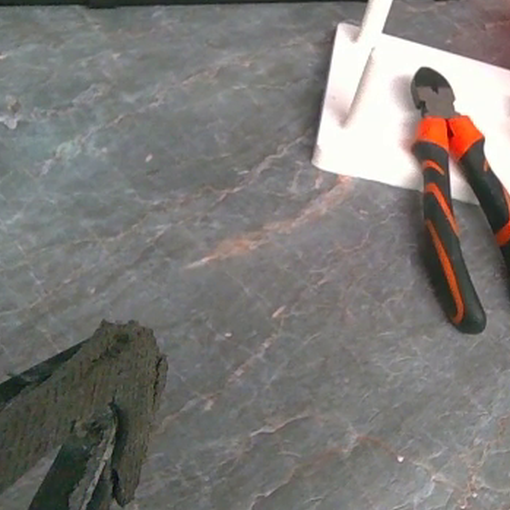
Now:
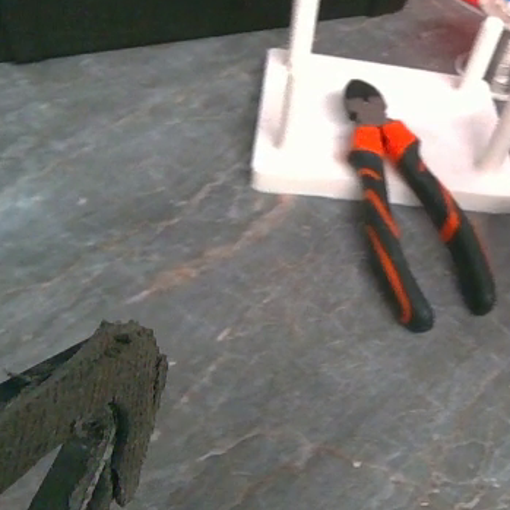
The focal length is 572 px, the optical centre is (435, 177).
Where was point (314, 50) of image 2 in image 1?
[384, 30]
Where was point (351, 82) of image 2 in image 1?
[421, 69]
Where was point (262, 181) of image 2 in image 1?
[324, 160]
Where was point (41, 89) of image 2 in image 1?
[113, 37]
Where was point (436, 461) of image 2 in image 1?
[476, 465]
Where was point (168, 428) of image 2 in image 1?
[222, 400]
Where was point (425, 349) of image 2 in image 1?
[472, 351]
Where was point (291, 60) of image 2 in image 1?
[361, 38]
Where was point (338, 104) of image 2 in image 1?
[405, 89]
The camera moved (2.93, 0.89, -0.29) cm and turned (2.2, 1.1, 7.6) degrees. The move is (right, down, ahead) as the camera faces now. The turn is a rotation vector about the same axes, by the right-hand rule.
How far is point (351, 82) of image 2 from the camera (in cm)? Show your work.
Match in image 1: (421, 69)
Lens distortion: small
Without the rotation = (421, 69) rotated by (-2.2, -1.1, -7.6) degrees = (398, 95)
Disparity in x = 398 − 351 = 47 px
Pixels from centre = 398 − 435 = -37 px
Depth = (focal length × move right − pixels from centre × move ahead) / disparity = (572 × 2.93 − (-37) × (-0.29)) / 47 = (1675.96 − 10.73) / 47 = 1665.23 / 47 = 35.4 cm
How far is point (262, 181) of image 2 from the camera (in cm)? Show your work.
Match in image 1: (324, 160)
Lens distortion: small
Without the rotation = (324, 160) rotated by (-2.2, -1.1, -7.6) degrees = (313, 197)
Disparity in x = 313 − 262 = 51 px
Pixels from centre = 313 − 435 = -122 px
Depth = (focal length × move right − pixels from centre × move ahead) / disparity = (572 × 2.93 − (-122) × (-0.29)) / 51 = (1675.96 − 35.38) / 51 = 1640.58 / 51 = 32.2 cm
